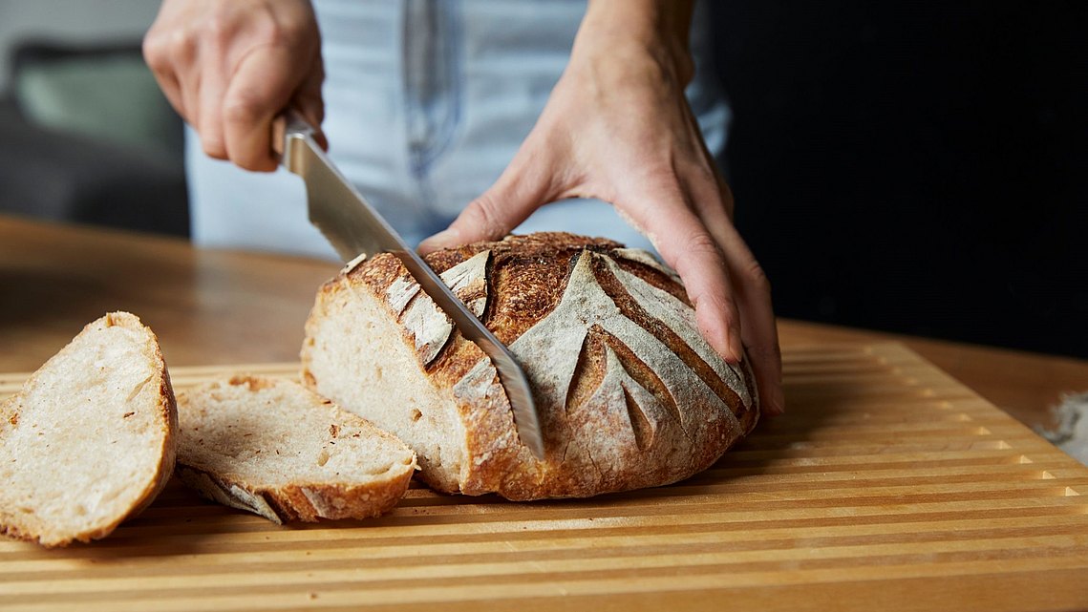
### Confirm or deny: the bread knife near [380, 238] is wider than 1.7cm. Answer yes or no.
Yes.

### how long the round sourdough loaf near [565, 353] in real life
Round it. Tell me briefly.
About 20cm, I think.

